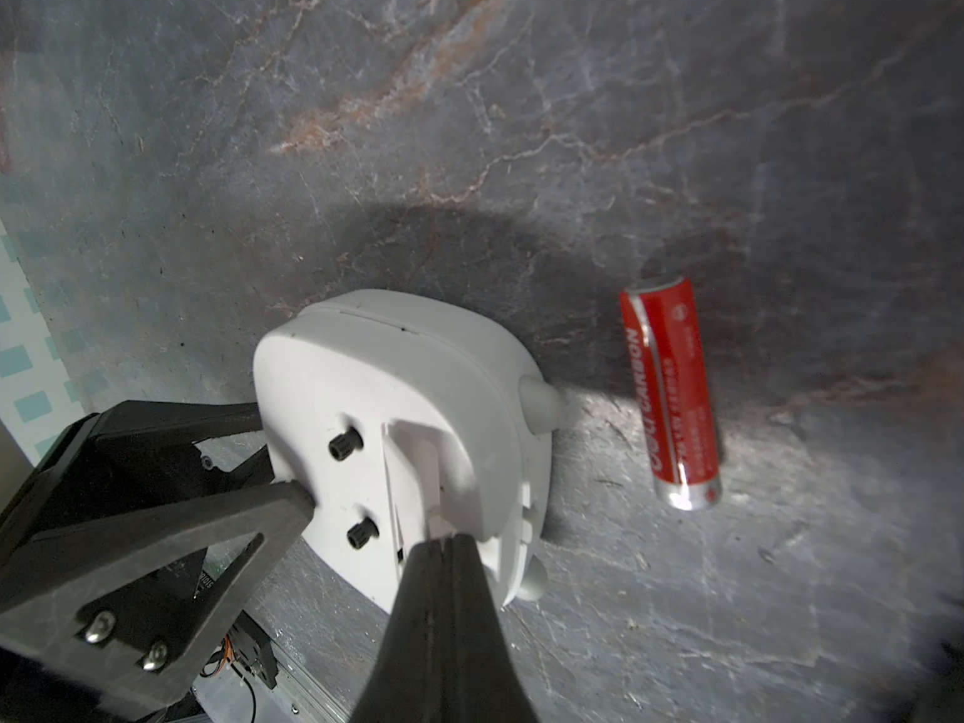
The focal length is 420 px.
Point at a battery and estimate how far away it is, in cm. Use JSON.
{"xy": [671, 395], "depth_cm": 8.7}
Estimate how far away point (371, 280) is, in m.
0.146
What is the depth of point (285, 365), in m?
0.124
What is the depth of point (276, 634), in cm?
36.0
